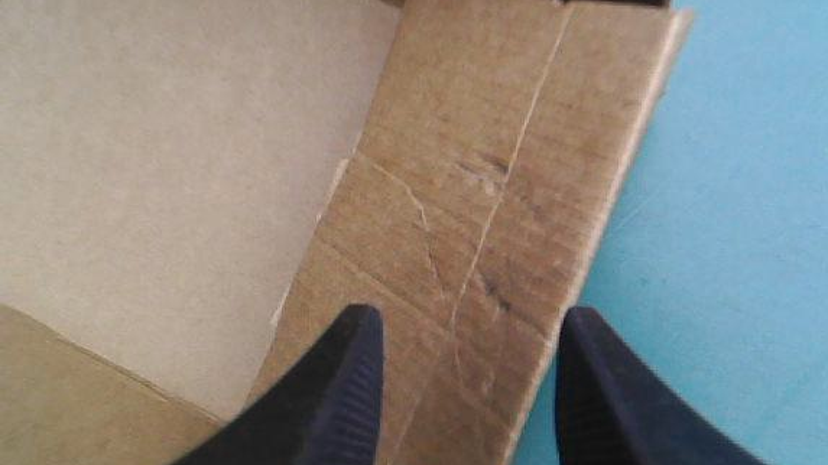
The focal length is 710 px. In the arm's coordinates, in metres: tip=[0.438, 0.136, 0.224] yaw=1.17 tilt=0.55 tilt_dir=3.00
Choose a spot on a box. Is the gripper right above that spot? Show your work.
Box: pixel (307, 87)
Where the gripper would land: (524, 321)
Gap right in the picture ≈ -0.090 m
Gap up in the picture ≈ 0.093 m
Picture right, in the arm's axes = (cos(yaw), sin(yaw)) = (cos(1.17), sin(1.17)) = (0.390, 0.921)
Picture up, in the arm's axes = (-sin(yaw), cos(yaw)) = (-0.921, 0.390)
Move = gap right × picture right + gap up × picture up = -0.090 × (0.390, 0.921) + 0.093 × (-0.921, 0.390) = (-0.121, -0.047) m
New position = tip + move = (0.438, 0.136) + (-0.121, -0.047) = (0.317, 0.089) m
Distance to move = √((-0.121)² + (-0.047)²) = 0.130 m
Lined up (within 0.02 m)? 0.130 ≥ 0.02, so no
